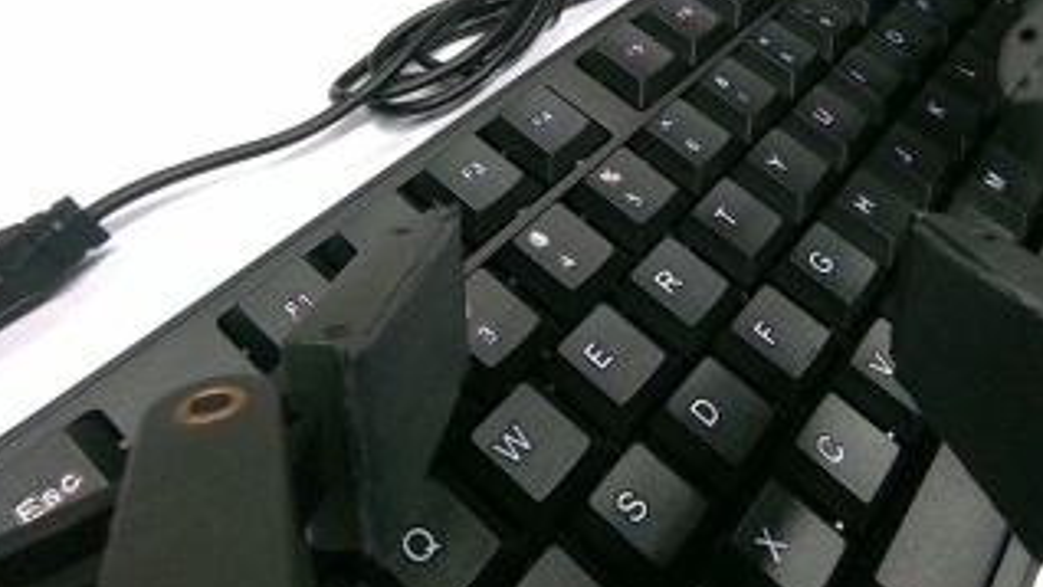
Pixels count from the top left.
Q1. What's the letter key's width? No need to be exact. Reply in plain English.
A1. The real width of the letter key is roughly 2 cm.

Q2. In three-dimensional space, how far apart are the USB plug at pixel (4, 267) and the letter key at pixel (696, 326)? No need to be exact. Reply in plain English.
A2. Straight-line distance, the USB plug to the letter key: 12 cm.

Q3. I want to know how far the keyboard is from the camera. No need to be exact. Reply in plain English.
A3. The keyboard sits 13 cm from the camera.

